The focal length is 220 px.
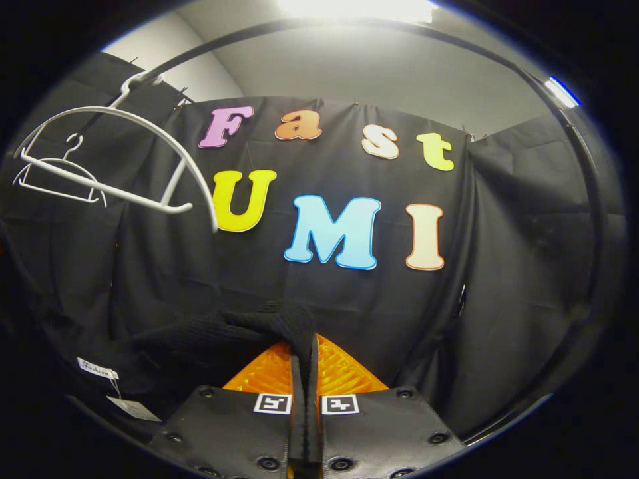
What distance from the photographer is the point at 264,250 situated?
0.819 m

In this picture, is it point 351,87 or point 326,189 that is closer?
point 326,189

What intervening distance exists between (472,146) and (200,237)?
1453mm

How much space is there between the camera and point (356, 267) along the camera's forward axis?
0.802 m

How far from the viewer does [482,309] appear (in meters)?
0.574

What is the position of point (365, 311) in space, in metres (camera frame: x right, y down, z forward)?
(0.182, 0.319, 0.778)

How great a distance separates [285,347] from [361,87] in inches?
104.47

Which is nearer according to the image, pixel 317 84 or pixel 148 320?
pixel 148 320

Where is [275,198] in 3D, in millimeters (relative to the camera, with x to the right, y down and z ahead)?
(-181, -193, 852)

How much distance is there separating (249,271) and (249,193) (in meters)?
0.374

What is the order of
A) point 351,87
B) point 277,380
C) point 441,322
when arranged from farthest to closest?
1. point 351,87
2. point 441,322
3. point 277,380

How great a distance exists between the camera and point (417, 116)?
0.943 meters

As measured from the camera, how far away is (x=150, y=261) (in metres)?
0.775

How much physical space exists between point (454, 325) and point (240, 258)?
36.18 inches

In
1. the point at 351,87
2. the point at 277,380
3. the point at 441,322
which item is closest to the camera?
the point at 277,380

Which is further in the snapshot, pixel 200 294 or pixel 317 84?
pixel 317 84

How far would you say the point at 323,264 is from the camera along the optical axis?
81.1 centimetres

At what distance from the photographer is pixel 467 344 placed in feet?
1.801

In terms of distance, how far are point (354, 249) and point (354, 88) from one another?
7.344 feet

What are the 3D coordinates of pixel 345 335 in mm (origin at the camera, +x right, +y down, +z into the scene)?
(110, 434, 769)

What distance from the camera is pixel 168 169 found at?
0.847m

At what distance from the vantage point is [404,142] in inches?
35.15

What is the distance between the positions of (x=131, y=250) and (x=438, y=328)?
1491 mm
